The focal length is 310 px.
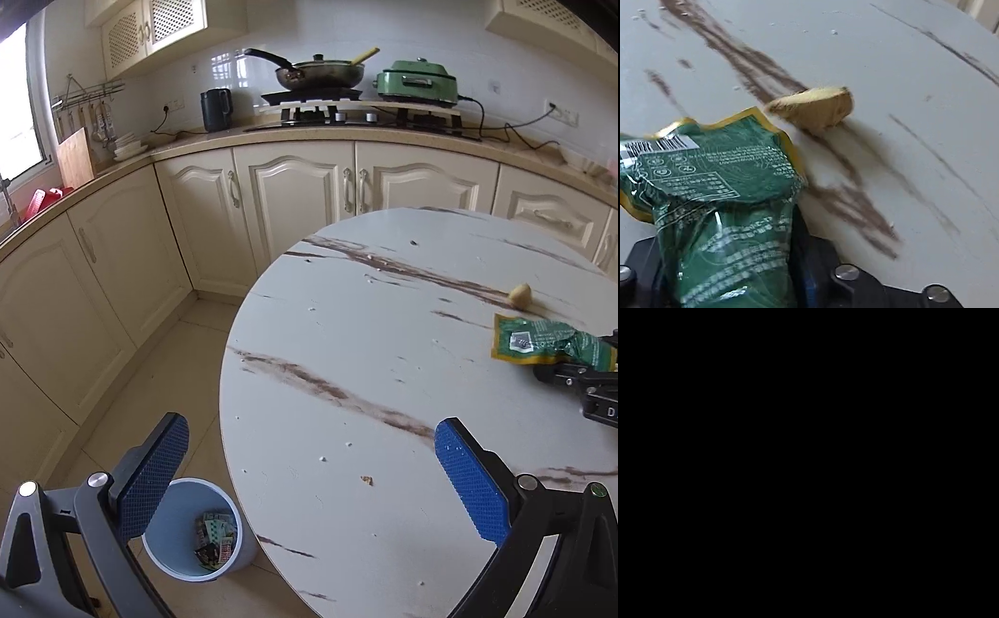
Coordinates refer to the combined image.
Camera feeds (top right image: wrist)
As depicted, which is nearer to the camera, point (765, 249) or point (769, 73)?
point (765, 249)

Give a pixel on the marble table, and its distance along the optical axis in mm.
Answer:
(960, 213), 144 mm

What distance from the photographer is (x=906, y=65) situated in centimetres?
20.0

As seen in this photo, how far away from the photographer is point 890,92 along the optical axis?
0.18m

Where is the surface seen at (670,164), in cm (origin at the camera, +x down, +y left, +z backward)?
(0.4, 4.3, -9.0)

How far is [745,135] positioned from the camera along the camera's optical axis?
0.359ft

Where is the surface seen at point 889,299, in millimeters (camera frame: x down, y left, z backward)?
(41, -25, -82)

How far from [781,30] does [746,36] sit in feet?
0.08

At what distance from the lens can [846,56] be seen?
193 mm

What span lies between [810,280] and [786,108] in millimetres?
75

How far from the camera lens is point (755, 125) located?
0.12 m

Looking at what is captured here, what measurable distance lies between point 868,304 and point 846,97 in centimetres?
9.3

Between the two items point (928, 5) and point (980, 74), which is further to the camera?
point (928, 5)

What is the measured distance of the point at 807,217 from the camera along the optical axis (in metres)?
0.13

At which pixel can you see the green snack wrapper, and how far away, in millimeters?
(727,213), 85 millimeters

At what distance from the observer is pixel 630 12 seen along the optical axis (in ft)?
0.62

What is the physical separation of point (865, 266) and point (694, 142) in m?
0.08

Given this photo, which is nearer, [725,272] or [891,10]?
[725,272]

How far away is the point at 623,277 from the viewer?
0.07 metres
